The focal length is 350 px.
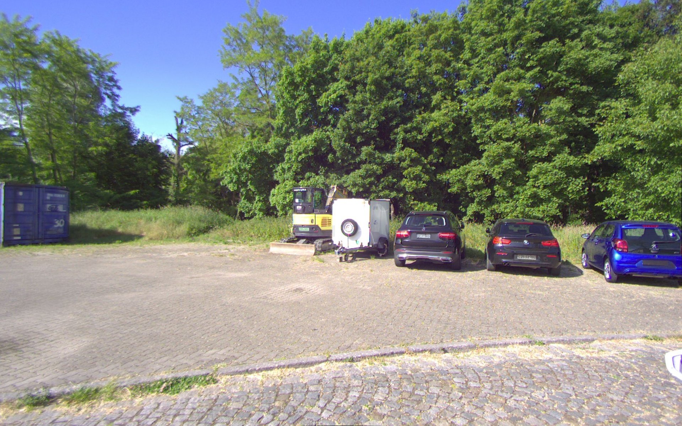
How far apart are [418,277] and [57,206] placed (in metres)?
17.2

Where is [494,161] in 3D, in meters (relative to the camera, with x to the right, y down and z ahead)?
(9.50, -3.27, 22.06)

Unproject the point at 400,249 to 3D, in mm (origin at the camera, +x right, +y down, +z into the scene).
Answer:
(1571, 893, 9651)

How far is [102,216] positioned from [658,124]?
28.6m

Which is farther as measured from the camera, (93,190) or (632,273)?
(93,190)

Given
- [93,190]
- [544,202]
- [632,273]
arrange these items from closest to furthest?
[632,273] < [544,202] < [93,190]

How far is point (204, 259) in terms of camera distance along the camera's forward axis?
36.2 ft

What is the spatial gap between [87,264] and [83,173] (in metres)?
25.1

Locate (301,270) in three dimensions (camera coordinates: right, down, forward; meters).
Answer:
(-1.15, 1.41, 9.39)

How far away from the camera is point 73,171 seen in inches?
1098

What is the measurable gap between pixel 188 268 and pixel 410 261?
6.53 meters

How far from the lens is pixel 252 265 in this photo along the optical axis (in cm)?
1006

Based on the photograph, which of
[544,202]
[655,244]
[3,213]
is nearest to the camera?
[655,244]

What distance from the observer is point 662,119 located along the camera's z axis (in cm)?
1449

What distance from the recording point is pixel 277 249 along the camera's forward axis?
528 inches

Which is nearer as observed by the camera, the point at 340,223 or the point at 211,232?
the point at 340,223

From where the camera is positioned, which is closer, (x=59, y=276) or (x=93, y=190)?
(x=59, y=276)

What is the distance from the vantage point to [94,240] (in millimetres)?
16657

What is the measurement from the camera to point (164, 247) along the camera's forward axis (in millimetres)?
14135

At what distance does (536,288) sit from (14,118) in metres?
39.8

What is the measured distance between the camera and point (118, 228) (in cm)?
1894

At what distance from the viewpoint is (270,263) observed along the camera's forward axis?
10.4 metres

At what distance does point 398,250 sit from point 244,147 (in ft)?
64.6
